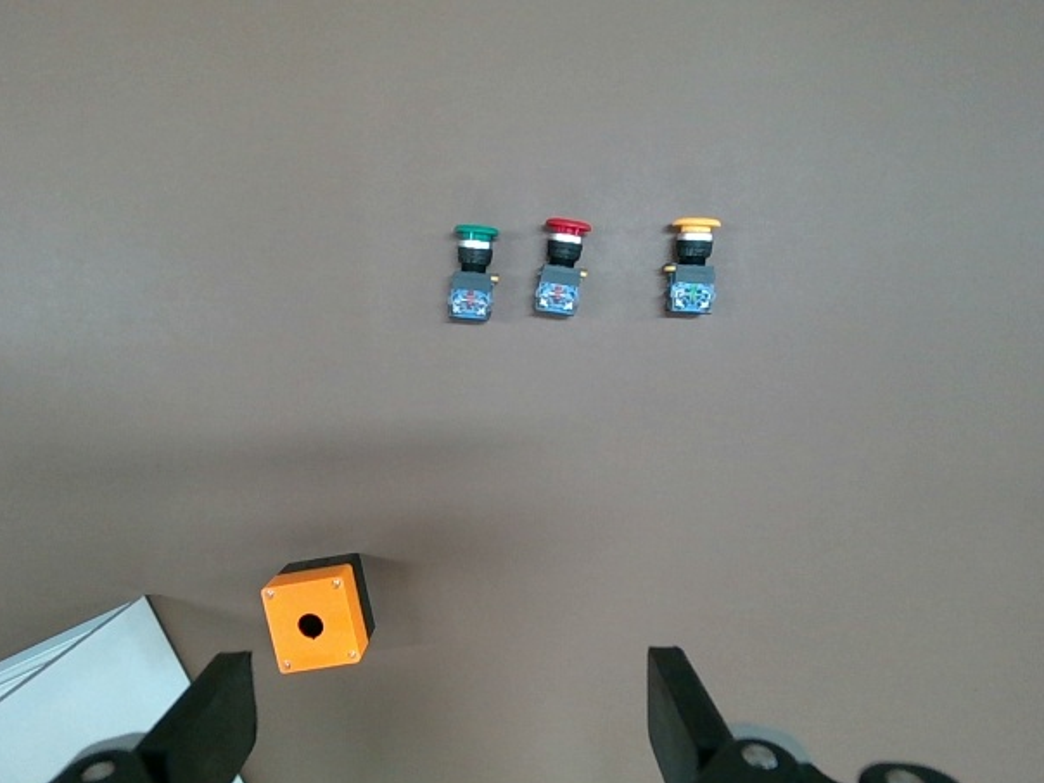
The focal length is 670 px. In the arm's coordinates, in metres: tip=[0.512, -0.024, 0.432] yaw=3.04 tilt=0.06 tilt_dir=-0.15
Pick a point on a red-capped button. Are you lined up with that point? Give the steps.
Red-capped button: pixel (562, 225)
Going straight down, the gripper lands at: (509, 428)
Offset right in the picture ≈ 0.046 m
Offset up in the picture ≈ 0.173 m
Picture right, in the arm's axes = (cos(yaw), sin(yaw)) = (cos(3.04), sin(3.04)) = (-0.995, 0.101)
Picture up, in the arm's axes = (-sin(yaw), cos(yaw)) = (-0.101, -0.995)
Move = offset right × picture right + offset up × picture up = 0.046 × (-0.995, 0.101) + 0.173 × (-0.101, -0.995) = (-0.063, -0.167) m
Goal = tip + move = (0.512, -0.024) + (-0.063, -0.167) = (0.449, -0.191) m
Length of the move = √((-0.063)² + (-0.167)²) = 0.178 m
Lined up (within 0.02 m)? 0.178 ≥ 0.02, so no
